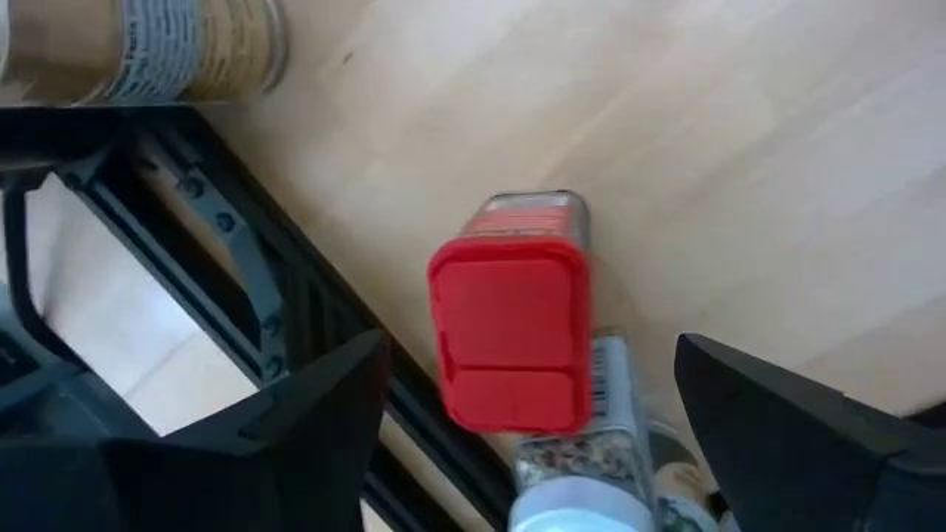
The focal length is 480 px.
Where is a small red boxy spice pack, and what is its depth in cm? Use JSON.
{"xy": [507, 272], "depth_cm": 14.2}
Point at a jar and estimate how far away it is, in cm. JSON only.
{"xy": [583, 472], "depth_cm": 15.3}
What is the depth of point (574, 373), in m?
0.150
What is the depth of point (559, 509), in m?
0.146
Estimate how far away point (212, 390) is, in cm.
30.4
